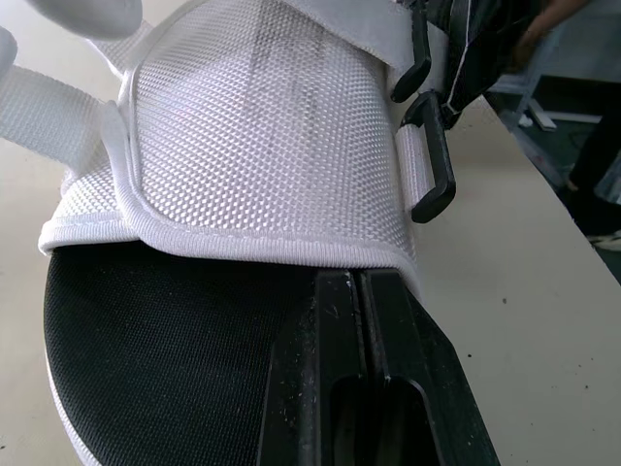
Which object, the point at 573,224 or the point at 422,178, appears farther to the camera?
the point at 573,224

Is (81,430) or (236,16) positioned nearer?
(81,430)

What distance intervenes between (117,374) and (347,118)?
0.274 feet

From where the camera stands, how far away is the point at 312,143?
93 mm

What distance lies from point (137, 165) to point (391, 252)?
0.067 m

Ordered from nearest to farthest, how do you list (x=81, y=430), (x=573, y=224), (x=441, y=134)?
(x=81, y=430)
(x=441, y=134)
(x=573, y=224)

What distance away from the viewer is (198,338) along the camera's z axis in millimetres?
92

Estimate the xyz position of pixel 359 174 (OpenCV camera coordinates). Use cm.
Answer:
(1.2, -1.4, 9.3)

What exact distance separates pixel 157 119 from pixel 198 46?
2.8cm

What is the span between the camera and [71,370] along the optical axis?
0.287ft

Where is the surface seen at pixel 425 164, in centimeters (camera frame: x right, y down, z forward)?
(3.2, -1.9, 10.6)

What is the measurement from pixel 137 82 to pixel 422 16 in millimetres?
88

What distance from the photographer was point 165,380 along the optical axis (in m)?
0.086

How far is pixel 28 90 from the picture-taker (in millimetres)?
97

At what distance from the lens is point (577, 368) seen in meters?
0.113

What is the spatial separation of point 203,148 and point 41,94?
4.8 centimetres

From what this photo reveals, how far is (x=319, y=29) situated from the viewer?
10.9 cm

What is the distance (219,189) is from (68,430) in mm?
60

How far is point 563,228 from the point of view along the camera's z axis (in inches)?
6.16

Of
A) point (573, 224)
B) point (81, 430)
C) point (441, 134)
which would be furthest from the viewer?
point (573, 224)

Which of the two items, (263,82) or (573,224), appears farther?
(573,224)

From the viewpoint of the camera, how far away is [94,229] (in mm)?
96

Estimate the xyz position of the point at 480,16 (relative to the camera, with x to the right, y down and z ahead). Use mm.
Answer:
(51, -65, 113)
